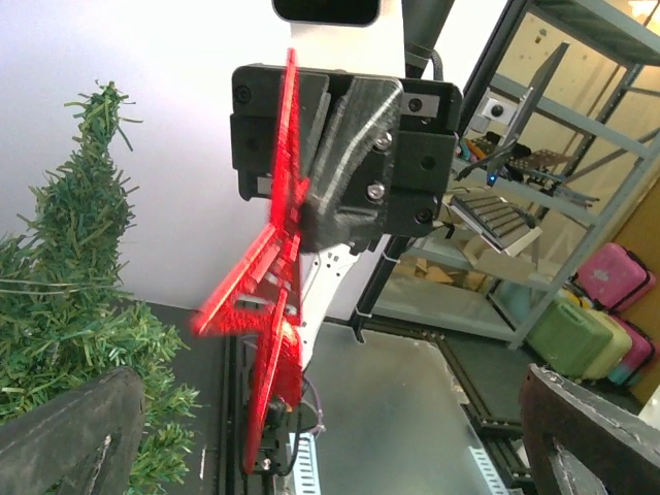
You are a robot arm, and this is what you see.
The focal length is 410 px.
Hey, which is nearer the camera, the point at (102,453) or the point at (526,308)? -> The point at (102,453)
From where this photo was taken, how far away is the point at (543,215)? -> 2.906 m
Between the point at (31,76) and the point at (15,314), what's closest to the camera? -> The point at (15,314)
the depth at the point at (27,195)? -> 0.725 m
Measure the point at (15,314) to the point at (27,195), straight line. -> 0.607 m
